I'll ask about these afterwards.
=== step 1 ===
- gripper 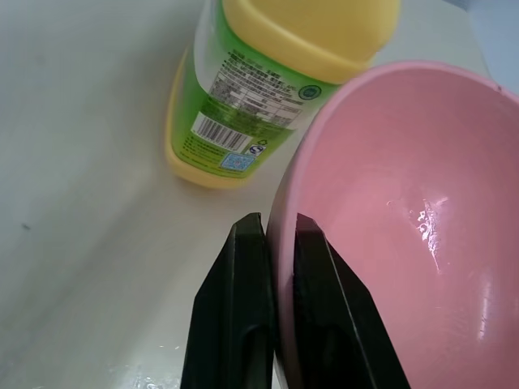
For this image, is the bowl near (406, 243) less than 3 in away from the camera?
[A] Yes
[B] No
[B] No
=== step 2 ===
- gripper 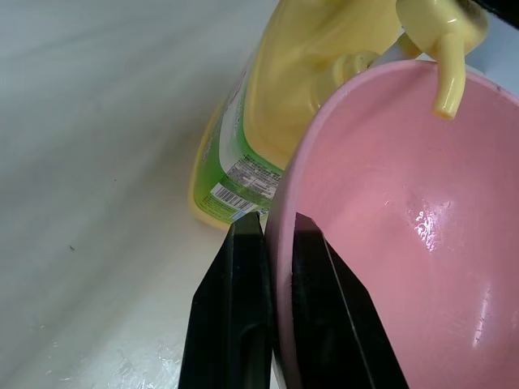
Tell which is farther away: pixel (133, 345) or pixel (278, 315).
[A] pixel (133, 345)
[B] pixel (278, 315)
[A] pixel (133, 345)
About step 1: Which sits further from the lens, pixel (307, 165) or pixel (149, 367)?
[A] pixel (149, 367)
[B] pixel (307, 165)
[A] pixel (149, 367)
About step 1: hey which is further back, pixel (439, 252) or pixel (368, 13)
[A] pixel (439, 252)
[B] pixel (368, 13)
[A] pixel (439, 252)
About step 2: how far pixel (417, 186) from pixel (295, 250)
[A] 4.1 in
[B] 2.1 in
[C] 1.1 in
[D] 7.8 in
[A] 4.1 in
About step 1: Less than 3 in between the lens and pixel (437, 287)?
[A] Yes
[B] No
[B] No
